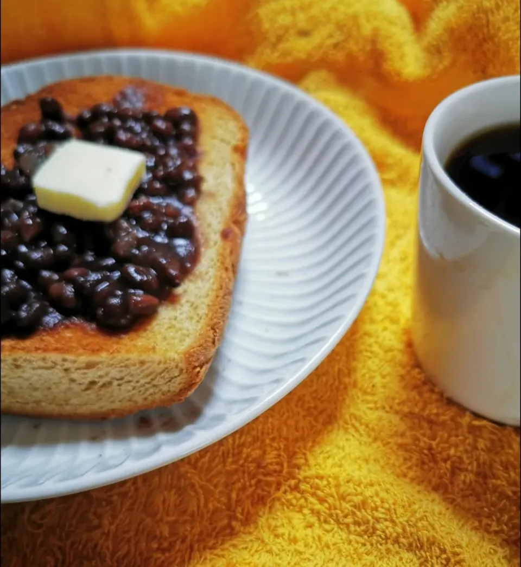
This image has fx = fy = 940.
- In this picture, how far from the camera is the pat of butter seen at (89, 181) (cm)?
- Judging by eye, the pat of butter seen at (89, 181) is 29.6 cm from the camera.
- depth from camera for the spot at (400, 462)
Give it in cm.
- The spot at (400, 462) lies at roughly 27.3 cm from the camera.
- How far from the camera would you say the spot at (484, 64) is (cm)?
- The range from the camera to the spot at (484, 64) is 30.1 cm.
- What distance is the spot at (204, 211) from the camera at (cm)?
- From where the picture was taken, the spot at (204, 211) is about 31.7 cm away.
- What's the camera depth reading for the spot at (398, 398) (cm)?
- Measured from the camera, the spot at (398, 398) is 28.9 cm away.
